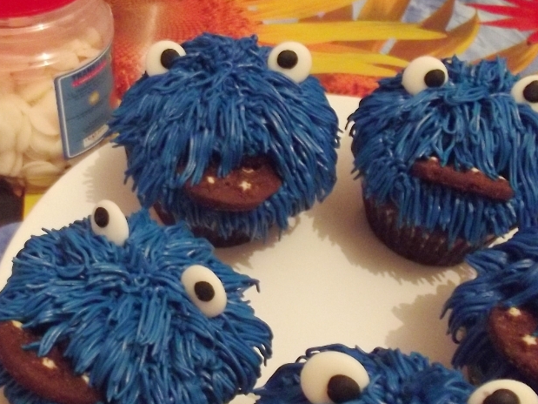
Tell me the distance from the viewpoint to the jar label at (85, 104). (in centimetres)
35 cm.
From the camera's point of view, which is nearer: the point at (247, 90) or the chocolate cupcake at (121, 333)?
The chocolate cupcake at (121, 333).
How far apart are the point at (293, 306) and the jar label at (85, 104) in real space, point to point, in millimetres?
107 mm.
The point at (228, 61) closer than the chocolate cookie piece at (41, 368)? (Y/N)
N.
